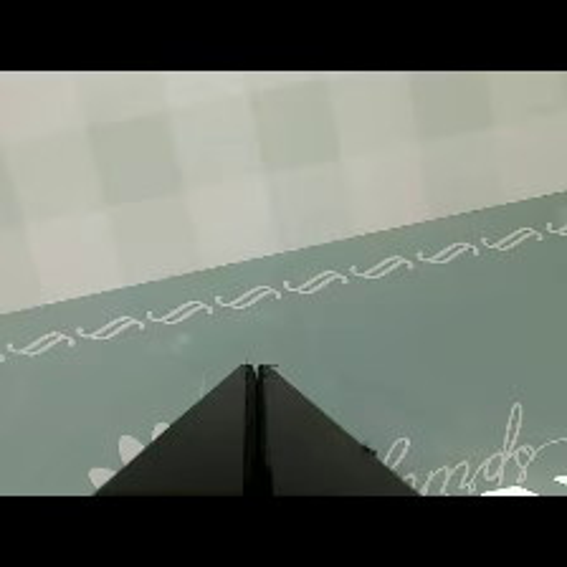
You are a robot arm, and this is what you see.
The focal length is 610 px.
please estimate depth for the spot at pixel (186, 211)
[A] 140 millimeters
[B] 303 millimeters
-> [B]
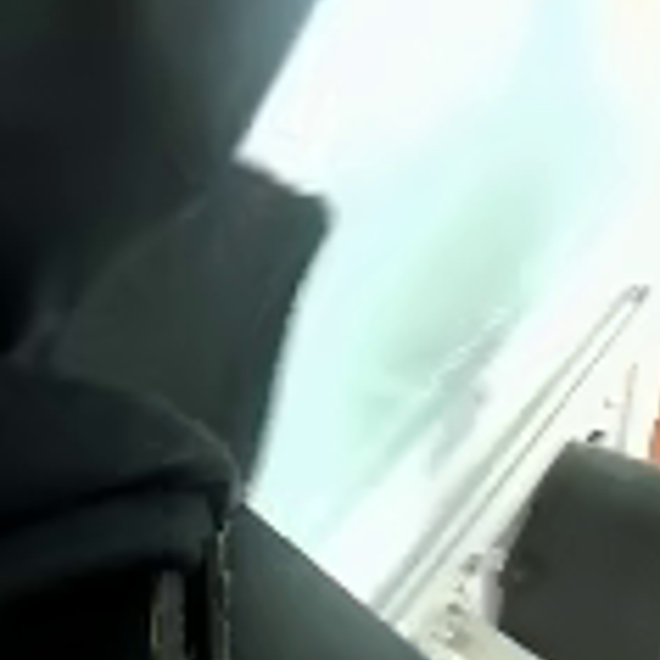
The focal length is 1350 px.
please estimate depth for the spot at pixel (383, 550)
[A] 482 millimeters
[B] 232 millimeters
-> [A]
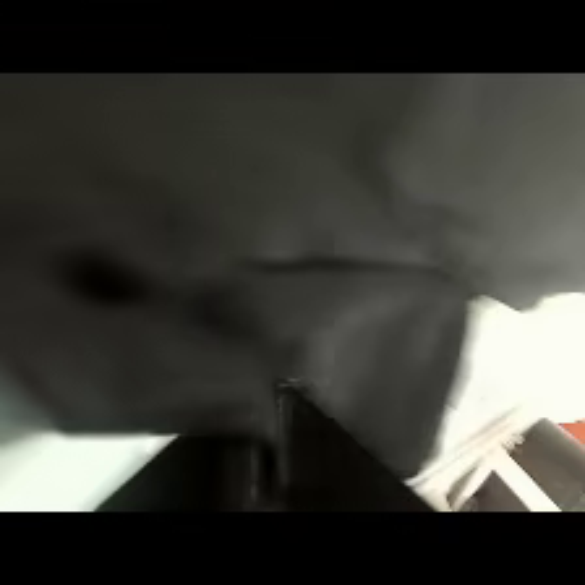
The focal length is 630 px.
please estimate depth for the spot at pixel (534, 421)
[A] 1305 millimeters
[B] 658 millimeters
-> [B]
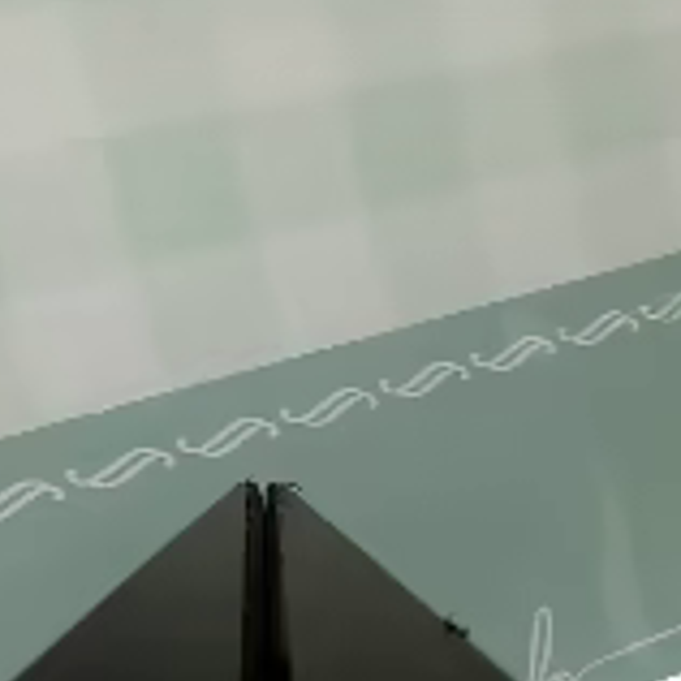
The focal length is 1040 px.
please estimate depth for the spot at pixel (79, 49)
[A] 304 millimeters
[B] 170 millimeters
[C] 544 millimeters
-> [A]
